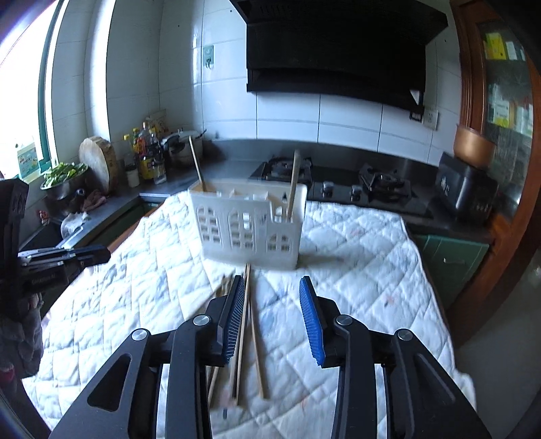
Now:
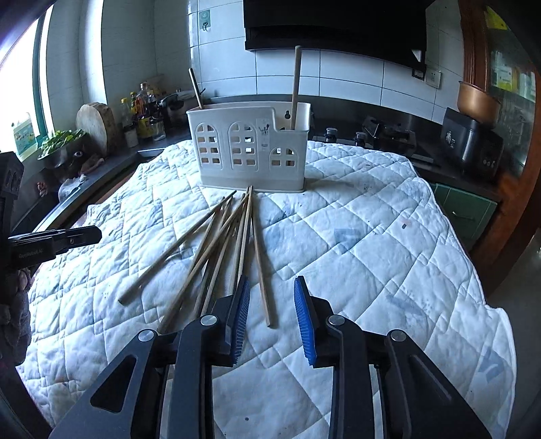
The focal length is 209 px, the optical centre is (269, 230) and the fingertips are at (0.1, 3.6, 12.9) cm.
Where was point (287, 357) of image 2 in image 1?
[276, 419]
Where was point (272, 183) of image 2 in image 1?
[268, 262]
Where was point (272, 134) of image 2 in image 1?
[269, 223]
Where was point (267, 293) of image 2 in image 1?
[261, 371]
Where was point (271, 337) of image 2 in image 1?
[264, 406]
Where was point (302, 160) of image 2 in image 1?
[296, 244]
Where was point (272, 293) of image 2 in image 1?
[265, 372]
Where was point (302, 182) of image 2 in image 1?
[296, 260]
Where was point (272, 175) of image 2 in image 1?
[268, 256]
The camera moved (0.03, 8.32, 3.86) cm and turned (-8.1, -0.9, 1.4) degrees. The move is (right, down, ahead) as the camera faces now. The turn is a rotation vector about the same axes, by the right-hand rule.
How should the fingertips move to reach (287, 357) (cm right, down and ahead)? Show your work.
In image 1: (276, 419)
Lens distortion: too large to triangulate
Depth ≈ 15.2 cm
Right of the camera ≈ 1.5 cm
Down from the camera ≈ 10.7 cm
Offset = (right, down, depth) - fingertips = (1.5, 10.7, 15.2) - (0.1, 3.6, 12.9) = (1.4, 7.1, 2.3) cm
Between the fingers? no
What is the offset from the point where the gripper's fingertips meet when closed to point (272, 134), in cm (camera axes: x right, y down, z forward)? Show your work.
In image 1: (269, 223)
Lens distortion: too large to triangulate
Depth ≈ 27.8 cm
Right of the camera ≈ 0.4 cm
Down from the camera ≈ -13.8 cm
Offset = (right, down, depth) - fingertips = (0.4, -13.8, 27.8) - (0.1, 3.6, 12.9) = (0.3, -17.4, 14.9) cm
Between the fingers? no
